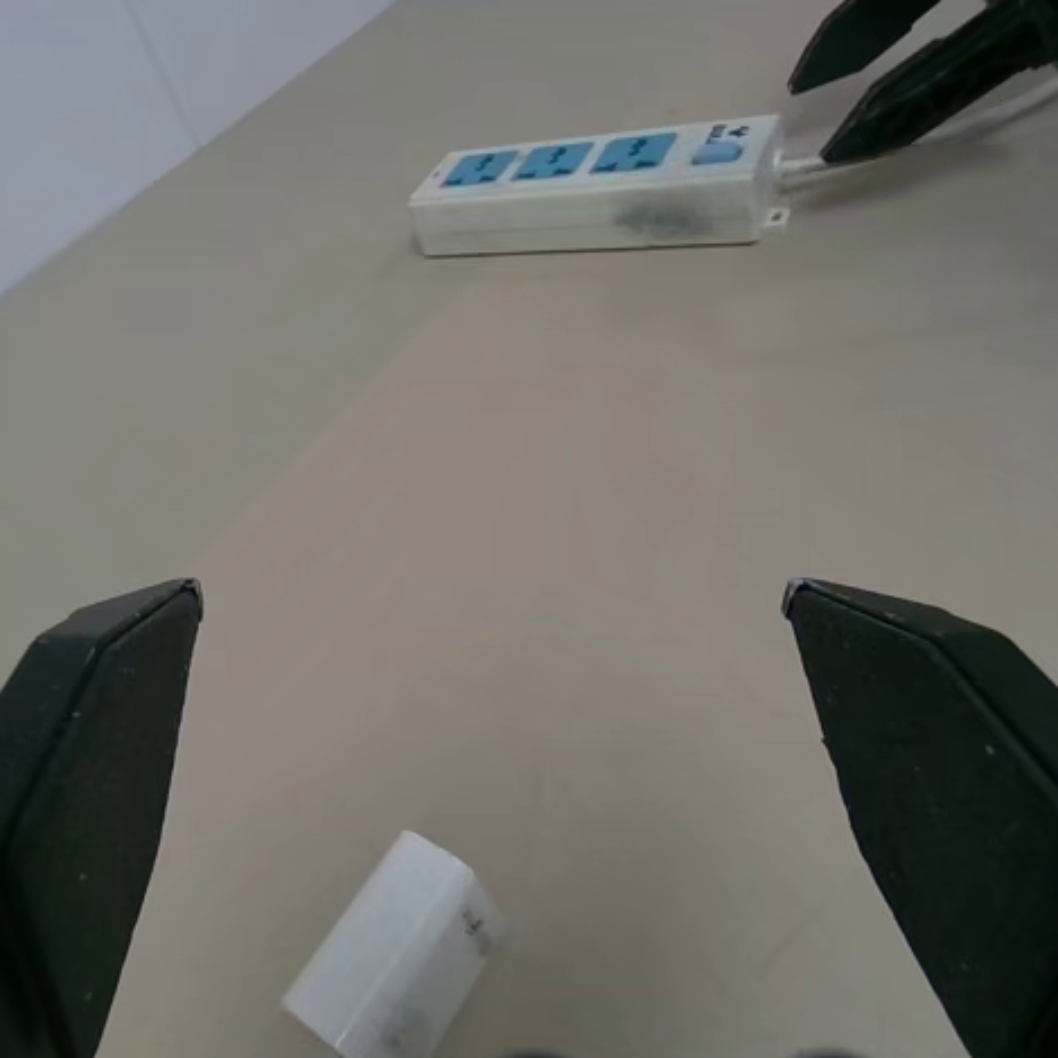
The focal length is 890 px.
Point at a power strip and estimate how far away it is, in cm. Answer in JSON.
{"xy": [693, 181], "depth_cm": 36.9}
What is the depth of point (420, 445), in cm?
35.4
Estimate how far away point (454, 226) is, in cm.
44.1
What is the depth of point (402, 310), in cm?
43.1
